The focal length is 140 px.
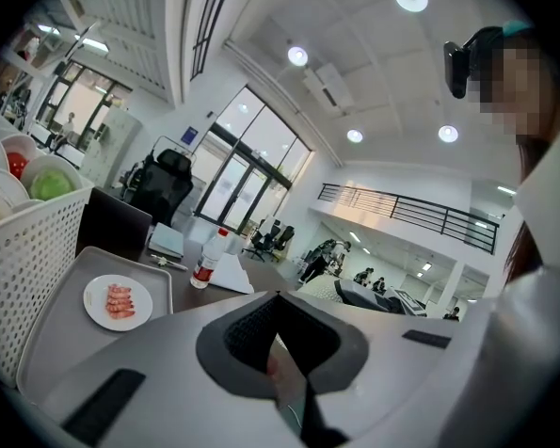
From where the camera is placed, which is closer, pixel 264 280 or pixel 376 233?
pixel 264 280

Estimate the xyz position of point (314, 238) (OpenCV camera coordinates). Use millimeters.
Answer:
(1517, 637, 6101)

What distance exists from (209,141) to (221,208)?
2.01 metres

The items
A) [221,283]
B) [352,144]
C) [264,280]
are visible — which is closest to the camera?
[221,283]

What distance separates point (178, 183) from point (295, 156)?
468.3cm

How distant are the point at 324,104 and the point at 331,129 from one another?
1.09m

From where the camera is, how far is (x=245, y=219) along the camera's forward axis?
4691 millimetres

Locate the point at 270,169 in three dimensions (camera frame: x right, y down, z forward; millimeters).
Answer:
(-314, -1839, 4637)

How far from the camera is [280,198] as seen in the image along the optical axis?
517.0 cm

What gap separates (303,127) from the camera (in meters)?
4.47

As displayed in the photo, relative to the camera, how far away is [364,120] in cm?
336.0

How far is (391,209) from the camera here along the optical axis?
3563 millimetres

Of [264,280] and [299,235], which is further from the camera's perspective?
[299,235]

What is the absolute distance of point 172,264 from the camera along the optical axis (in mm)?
435

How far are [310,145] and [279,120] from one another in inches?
59.29

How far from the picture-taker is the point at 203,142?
10.826 ft

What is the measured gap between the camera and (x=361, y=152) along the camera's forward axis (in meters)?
4.48

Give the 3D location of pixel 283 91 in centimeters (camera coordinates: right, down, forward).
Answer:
(13.6, -392.7, 331.2)

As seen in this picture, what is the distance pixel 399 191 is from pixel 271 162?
13.620 ft

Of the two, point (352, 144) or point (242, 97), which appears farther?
point (352, 144)

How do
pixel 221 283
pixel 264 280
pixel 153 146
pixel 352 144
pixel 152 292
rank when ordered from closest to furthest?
pixel 152 292 → pixel 221 283 → pixel 264 280 → pixel 153 146 → pixel 352 144

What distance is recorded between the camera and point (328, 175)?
5.77 meters

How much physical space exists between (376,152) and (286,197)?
3544 millimetres
